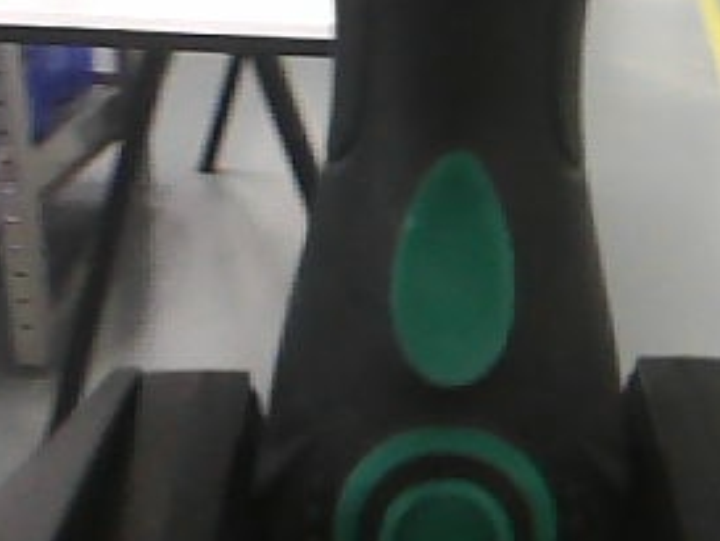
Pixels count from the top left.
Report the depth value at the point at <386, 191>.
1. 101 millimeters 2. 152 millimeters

1

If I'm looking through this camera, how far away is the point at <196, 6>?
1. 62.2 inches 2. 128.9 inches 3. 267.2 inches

1

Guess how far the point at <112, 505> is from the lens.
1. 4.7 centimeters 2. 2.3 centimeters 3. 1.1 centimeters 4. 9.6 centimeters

4

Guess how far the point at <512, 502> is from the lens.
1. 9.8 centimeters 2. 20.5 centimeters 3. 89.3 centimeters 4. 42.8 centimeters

1

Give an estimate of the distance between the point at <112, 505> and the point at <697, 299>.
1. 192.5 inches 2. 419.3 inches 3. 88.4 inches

3

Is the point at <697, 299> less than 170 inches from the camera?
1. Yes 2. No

1

